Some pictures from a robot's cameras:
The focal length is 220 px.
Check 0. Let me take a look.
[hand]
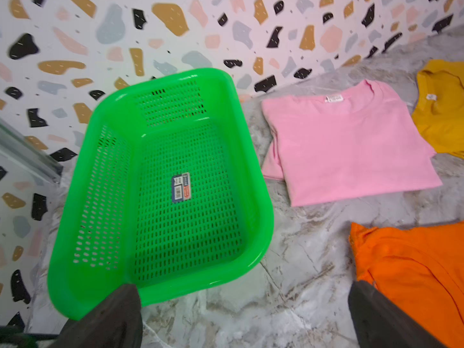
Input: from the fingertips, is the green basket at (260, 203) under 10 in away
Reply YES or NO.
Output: YES
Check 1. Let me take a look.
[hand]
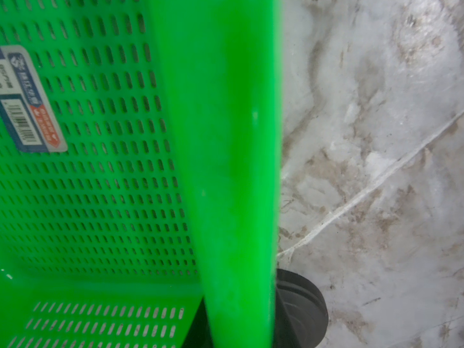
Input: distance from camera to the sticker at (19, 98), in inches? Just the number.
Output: 4.6
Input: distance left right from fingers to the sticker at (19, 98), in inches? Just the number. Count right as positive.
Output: -4.9
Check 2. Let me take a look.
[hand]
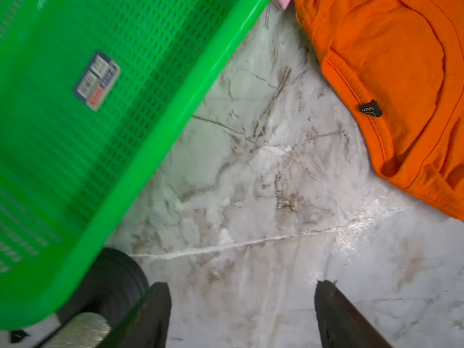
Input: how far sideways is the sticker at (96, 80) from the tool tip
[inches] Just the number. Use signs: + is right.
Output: -6.5
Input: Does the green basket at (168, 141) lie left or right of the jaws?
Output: left
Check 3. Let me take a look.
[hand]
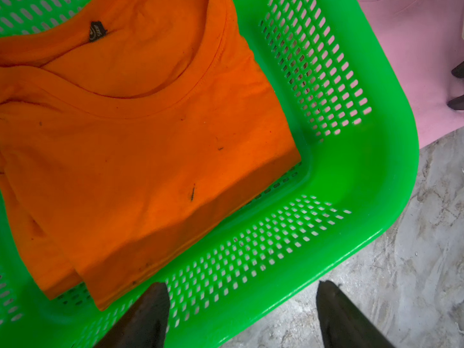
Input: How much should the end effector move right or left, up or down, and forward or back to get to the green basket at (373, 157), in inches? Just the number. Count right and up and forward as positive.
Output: (+3.8, +0.9, +3.4)
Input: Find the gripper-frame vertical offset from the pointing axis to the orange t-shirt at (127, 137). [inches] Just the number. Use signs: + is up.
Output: +0.9
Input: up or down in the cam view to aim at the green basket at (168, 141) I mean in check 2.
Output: up
